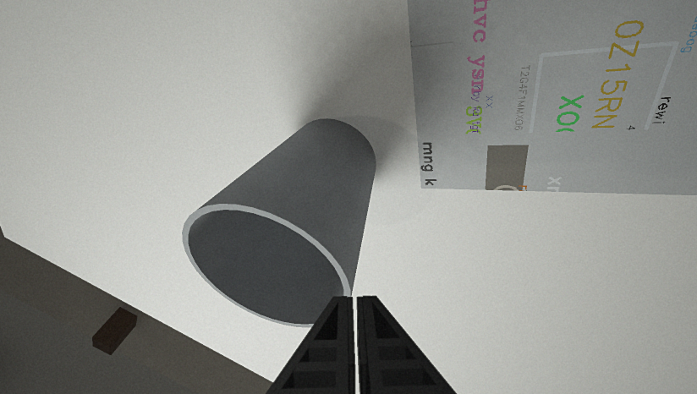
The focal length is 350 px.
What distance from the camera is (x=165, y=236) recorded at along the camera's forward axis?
352 mm

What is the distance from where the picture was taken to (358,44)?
0.590 ft

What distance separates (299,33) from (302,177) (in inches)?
3.33

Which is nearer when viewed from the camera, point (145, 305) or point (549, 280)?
point (549, 280)

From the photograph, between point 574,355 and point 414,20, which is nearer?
point 414,20

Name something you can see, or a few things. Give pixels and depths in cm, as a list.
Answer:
- cup (300,198): 14.2 cm

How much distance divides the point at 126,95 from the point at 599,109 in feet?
0.95

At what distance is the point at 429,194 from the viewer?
0.23 meters

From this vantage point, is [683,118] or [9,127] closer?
[683,118]

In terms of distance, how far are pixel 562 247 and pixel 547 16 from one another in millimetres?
140

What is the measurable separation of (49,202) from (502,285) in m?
0.46

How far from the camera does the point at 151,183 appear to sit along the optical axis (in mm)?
304

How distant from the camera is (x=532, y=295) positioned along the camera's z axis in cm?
25.4

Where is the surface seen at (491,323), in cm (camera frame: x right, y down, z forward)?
(11.8, 10.4, 28.7)

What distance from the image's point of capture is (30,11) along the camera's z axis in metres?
0.23

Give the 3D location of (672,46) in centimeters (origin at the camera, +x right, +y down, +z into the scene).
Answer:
(13.3, -6.2, 14.3)

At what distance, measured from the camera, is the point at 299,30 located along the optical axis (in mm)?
184

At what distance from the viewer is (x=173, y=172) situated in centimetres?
28.6
